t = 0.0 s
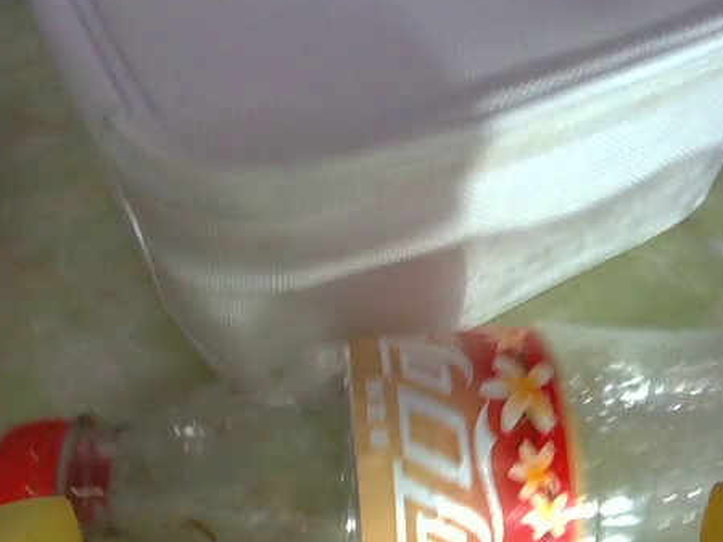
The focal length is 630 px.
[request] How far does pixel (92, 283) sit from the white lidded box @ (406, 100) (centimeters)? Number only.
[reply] 14.4
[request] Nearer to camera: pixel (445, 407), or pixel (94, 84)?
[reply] pixel (445, 407)
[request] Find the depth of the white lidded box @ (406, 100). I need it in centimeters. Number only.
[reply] 14.5
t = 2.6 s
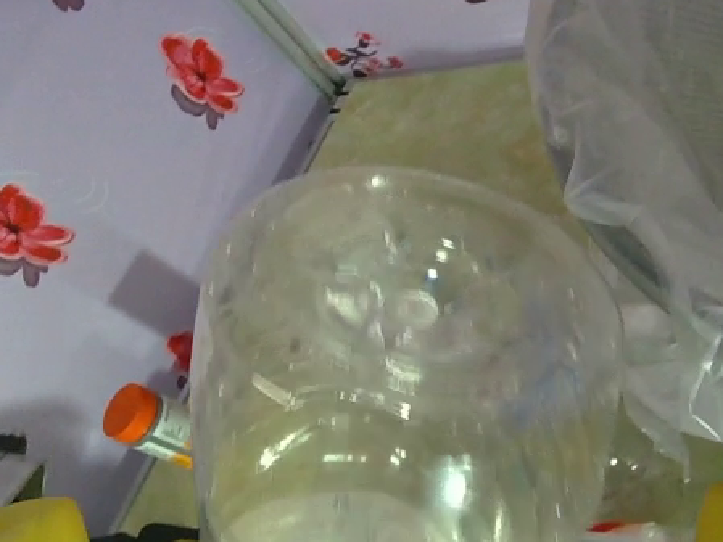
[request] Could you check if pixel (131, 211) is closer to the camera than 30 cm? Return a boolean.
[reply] False
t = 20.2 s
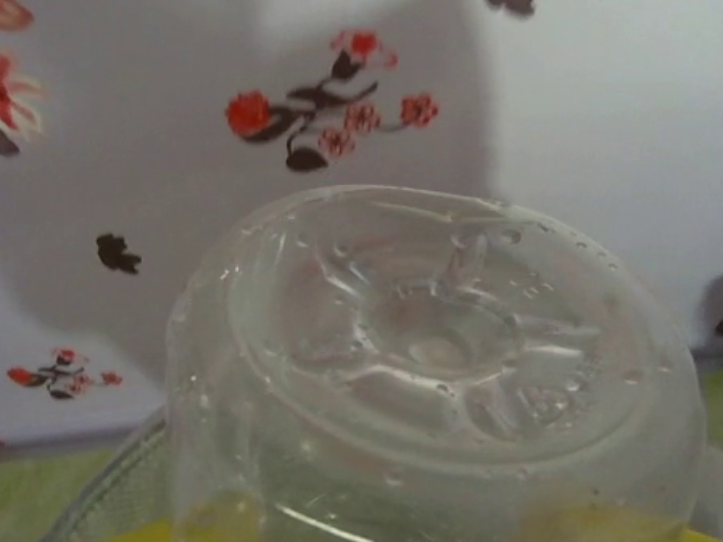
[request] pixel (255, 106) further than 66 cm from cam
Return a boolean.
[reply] False
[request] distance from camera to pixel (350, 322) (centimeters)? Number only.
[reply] 11.9
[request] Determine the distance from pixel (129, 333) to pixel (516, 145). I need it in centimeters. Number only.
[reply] 36.1
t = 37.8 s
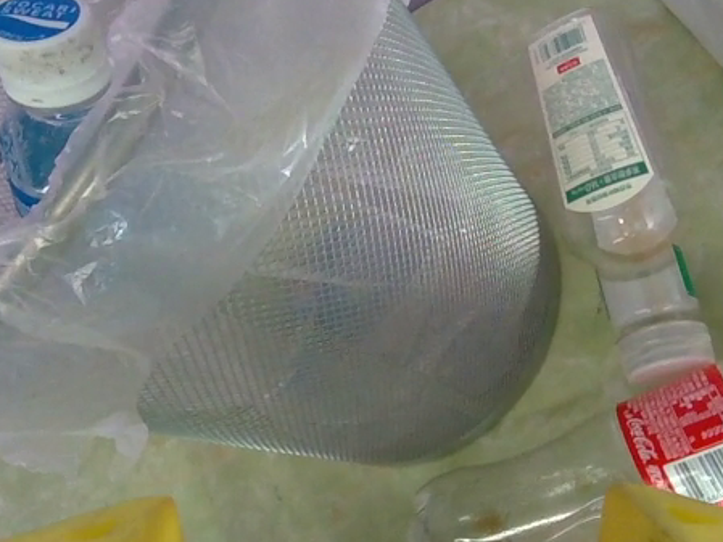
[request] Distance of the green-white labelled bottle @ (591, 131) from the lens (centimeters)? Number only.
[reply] 31.5
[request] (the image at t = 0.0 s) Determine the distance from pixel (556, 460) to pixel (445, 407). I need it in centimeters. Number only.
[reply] 2.4
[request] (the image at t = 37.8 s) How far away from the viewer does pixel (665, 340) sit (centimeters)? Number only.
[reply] 27.8
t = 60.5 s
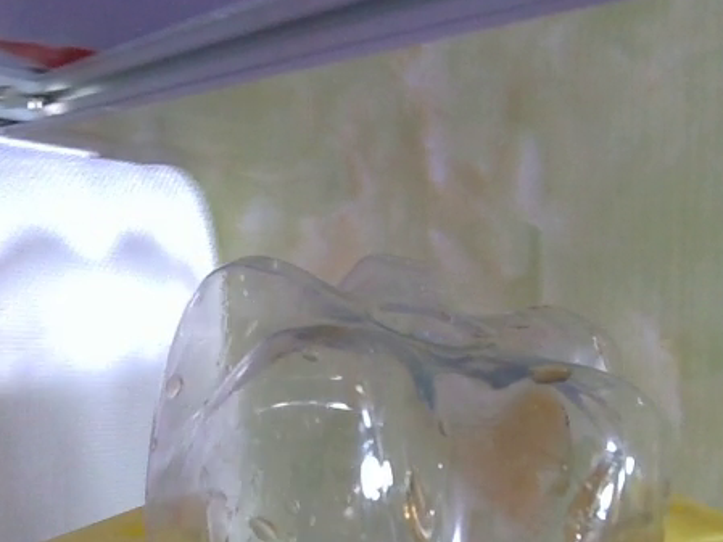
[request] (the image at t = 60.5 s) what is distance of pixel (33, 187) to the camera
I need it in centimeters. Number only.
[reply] 17.3
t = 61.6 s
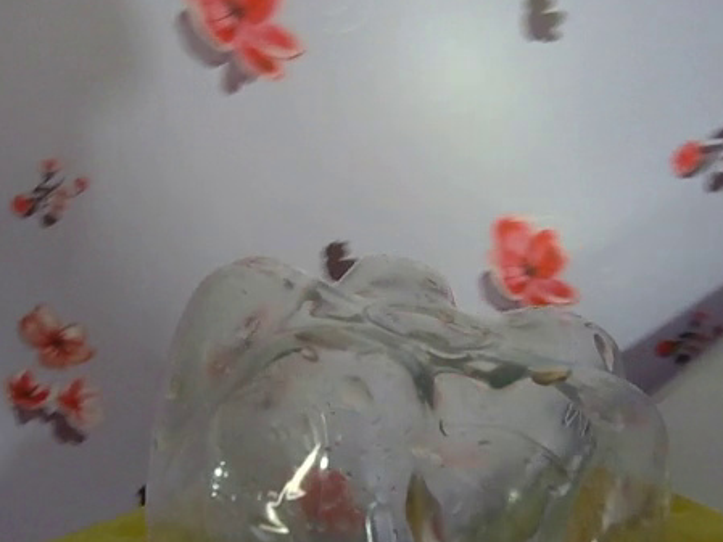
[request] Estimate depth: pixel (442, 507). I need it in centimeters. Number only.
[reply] 6.9
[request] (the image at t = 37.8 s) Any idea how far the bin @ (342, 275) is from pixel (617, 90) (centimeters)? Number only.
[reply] 19.9
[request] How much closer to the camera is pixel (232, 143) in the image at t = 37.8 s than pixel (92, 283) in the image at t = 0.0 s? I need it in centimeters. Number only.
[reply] 9.3
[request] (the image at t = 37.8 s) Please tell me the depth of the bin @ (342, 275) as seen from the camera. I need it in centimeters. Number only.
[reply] 20.7
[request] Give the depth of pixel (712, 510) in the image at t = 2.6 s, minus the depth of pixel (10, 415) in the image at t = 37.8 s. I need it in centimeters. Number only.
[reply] -8.3
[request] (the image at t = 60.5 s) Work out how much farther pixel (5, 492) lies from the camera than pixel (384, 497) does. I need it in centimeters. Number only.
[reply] 9.0
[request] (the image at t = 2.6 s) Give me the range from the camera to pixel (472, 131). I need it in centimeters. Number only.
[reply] 63.1
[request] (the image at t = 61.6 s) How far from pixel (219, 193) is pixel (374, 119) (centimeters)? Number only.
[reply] 14.8
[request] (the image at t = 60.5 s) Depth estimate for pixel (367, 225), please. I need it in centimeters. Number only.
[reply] 16.9
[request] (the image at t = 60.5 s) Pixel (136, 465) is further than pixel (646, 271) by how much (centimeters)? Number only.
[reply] 5.5
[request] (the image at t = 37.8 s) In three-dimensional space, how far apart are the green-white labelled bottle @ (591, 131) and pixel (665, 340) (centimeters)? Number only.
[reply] 11.1
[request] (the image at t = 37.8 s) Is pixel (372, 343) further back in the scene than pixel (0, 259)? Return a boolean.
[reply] True
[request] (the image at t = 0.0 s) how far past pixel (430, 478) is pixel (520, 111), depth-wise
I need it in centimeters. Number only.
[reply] 2.3
